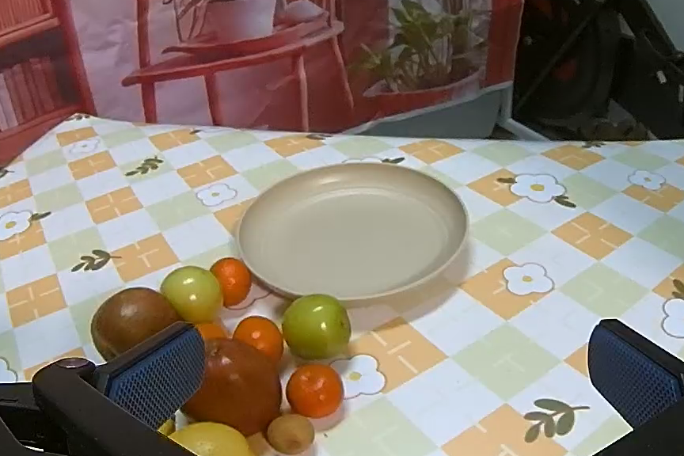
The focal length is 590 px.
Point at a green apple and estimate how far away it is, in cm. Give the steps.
Position in the image: (315, 321)
Endpoints: (282, 326), (350, 326)
Span in the image = 350 − 282 = 68 px
True span ≈ 4.6 cm
Distance = focal length × true span / span in the image = 590 × 4.6 / 68 = 39.9 cm
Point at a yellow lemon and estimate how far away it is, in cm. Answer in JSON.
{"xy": [214, 442], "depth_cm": 28.6}
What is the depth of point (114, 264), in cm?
49.0
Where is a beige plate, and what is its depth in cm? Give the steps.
Position in the image: (355, 232)
Endpoints: (241, 254), (464, 210)
Span in the image = √((464 − 241)² + (254 − 210)²) = 227 px
True span ≈ 19.4 cm
Distance = focal length × true span / span in the image = 590 × 19.4 / 227 = 50.4 cm
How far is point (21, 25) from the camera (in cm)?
81.6
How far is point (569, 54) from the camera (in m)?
1.455
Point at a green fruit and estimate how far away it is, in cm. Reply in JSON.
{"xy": [192, 289], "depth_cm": 39.4}
